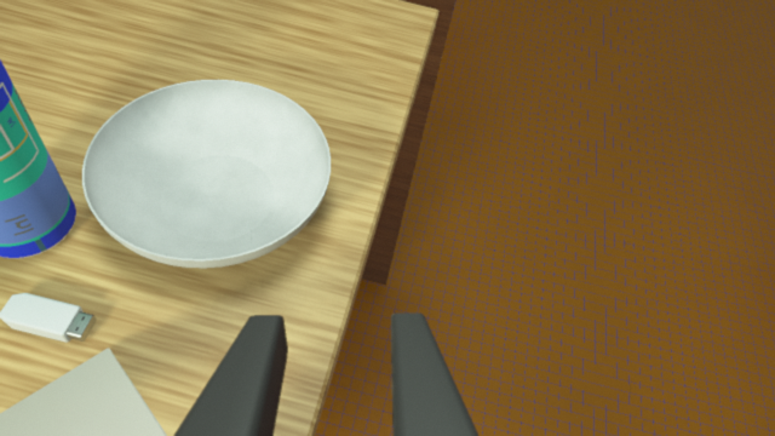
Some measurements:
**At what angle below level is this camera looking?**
53 deg

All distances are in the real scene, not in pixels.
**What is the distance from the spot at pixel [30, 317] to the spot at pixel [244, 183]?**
14 centimetres

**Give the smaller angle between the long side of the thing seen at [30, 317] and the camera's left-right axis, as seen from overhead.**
12 deg

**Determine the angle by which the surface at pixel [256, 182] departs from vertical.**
90 deg

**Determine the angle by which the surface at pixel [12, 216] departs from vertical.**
0 deg

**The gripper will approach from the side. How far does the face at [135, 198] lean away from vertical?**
59 deg

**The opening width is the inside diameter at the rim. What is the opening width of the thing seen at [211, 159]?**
14 centimetres

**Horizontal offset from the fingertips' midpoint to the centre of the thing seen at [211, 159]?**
20 centimetres

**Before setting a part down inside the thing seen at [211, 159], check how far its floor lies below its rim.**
4 centimetres

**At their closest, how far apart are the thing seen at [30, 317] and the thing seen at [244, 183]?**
4 centimetres

